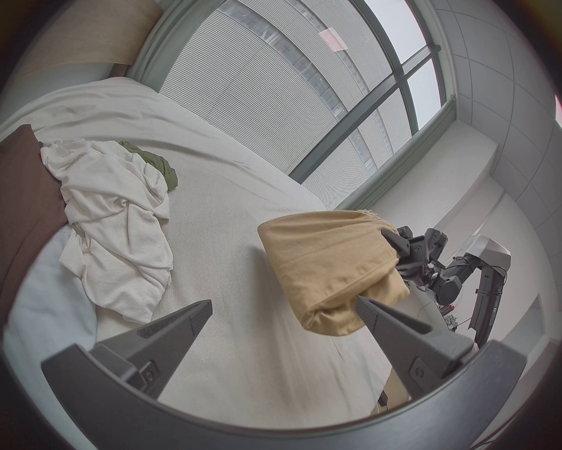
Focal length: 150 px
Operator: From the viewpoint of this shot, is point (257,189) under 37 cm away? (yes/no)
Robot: No
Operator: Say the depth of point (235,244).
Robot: From where the picture was taken, point (235,244) is about 31.8 cm away.
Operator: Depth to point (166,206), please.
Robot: Along the camera's viewing axis, point (166,206) is 22.9 cm out.
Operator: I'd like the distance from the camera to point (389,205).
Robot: Point (389,205) sits 173.6 cm from the camera.
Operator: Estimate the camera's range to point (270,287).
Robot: The camera is separated from point (270,287) by 30.4 cm.
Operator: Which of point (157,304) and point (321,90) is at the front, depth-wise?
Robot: Between point (157,304) and point (321,90), the one closer to the camera is point (157,304).
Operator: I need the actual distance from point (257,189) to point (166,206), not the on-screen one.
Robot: As the crow flies, point (257,189) to point (166,206) is 38.5 cm.
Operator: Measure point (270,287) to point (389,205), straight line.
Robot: Between point (270,287) and point (389,205), the distance is 208.2 cm.
